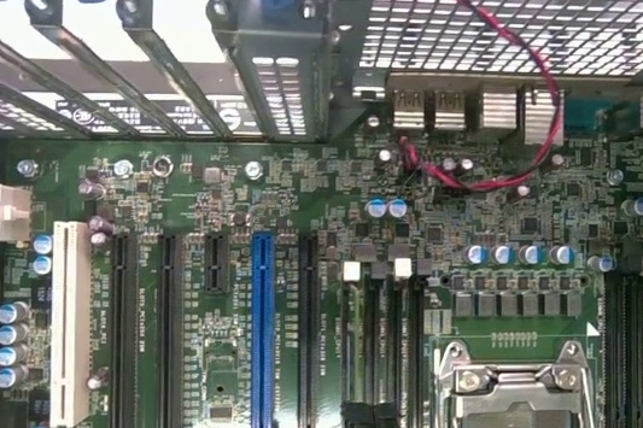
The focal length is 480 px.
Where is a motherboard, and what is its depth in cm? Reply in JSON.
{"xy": [220, 291], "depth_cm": 21.2}
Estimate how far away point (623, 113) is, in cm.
21.6
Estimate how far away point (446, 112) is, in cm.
20.7
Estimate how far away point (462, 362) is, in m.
0.22
